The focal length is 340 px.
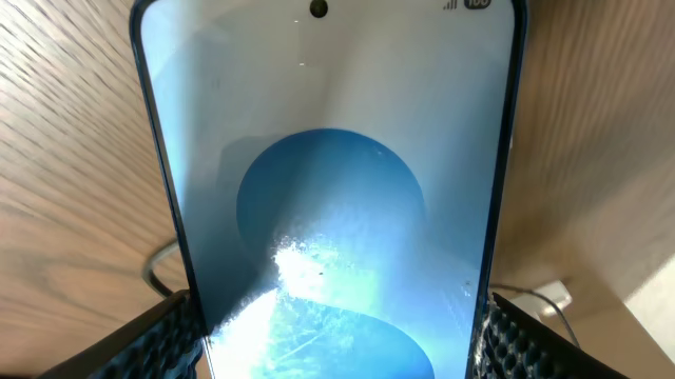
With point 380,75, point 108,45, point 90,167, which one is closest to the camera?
point 380,75

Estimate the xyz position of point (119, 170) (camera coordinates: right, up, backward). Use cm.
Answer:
(-10.2, 0.9, -15.8)

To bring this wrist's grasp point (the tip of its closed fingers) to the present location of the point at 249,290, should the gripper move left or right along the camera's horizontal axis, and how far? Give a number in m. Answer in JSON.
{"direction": "left", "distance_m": 0.022}

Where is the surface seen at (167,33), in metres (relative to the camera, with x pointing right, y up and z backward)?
(-0.033, 0.030, -0.064)

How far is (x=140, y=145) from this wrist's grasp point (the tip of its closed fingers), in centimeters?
11.6

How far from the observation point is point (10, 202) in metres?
0.157

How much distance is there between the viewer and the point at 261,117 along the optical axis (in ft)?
0.230

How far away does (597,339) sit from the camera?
2.495 ft

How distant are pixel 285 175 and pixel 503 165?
0.154 feet

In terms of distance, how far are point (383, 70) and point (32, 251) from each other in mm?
220

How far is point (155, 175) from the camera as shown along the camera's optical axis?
0.165m

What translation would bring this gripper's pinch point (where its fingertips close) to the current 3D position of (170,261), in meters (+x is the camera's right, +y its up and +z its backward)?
(-0.110, -0.013, -0.127)

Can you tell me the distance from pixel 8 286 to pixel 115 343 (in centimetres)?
21.3

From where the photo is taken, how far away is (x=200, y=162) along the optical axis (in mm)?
74

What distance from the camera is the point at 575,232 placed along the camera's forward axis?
0.361m

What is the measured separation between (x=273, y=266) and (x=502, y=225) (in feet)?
0.901

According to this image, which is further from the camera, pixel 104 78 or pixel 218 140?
pixel 104 78

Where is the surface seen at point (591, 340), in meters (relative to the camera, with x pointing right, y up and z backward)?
(0.564, -0.340, -0.763)

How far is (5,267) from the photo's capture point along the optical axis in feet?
0.622

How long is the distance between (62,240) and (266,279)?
0.166 metres

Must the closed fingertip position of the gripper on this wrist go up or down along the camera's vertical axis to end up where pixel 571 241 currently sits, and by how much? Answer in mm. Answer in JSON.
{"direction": "down", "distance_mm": 24}

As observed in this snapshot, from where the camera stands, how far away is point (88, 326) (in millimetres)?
264

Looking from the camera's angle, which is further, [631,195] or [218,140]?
[631,195]

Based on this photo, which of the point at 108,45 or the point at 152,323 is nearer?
the point at 152,323

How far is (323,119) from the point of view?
0.228 feet

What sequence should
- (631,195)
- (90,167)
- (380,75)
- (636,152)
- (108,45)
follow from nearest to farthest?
(380,75) < (108,45) < (90,167) < (636,152) < (631,195)
